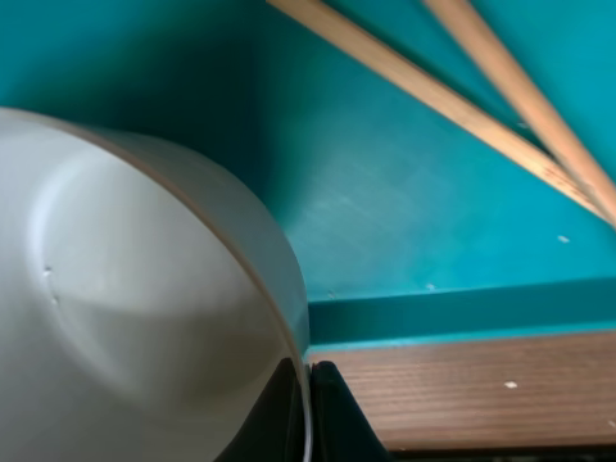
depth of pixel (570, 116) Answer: Estimated at 127 millimetres.
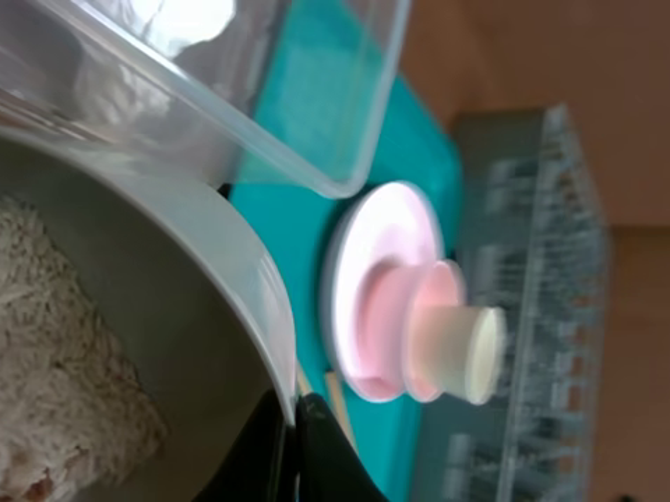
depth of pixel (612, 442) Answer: Estimated at 969 millimetres.
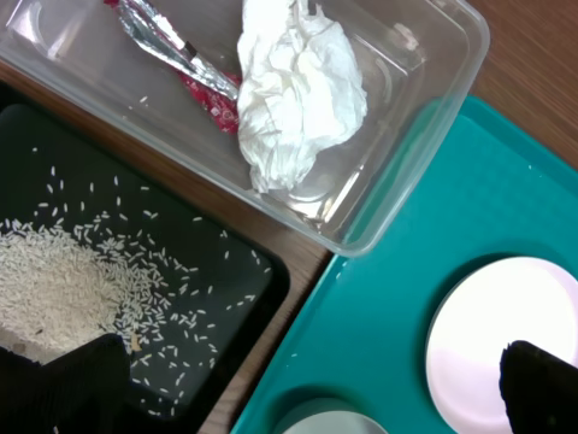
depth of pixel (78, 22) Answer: Estimated at 315 millimetres.
